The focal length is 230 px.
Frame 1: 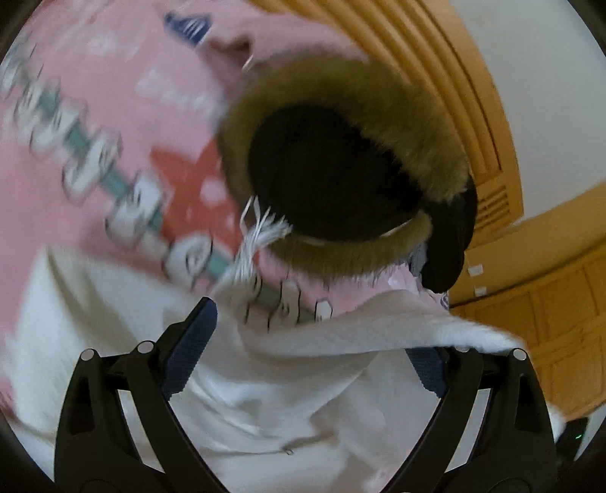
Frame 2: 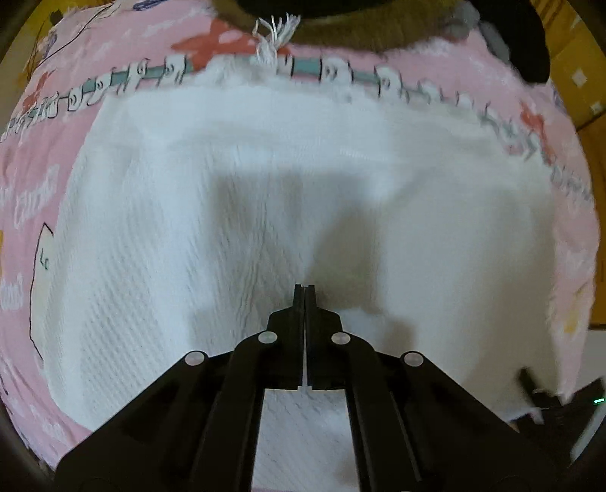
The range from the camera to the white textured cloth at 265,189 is 0.16 meters.
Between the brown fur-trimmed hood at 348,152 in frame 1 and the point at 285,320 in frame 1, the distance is 0.21 meters.
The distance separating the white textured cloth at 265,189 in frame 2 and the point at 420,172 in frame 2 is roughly 0.13 meters.
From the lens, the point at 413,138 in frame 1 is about 0.24 meters away.
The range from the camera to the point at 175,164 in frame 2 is 0.16 meters.
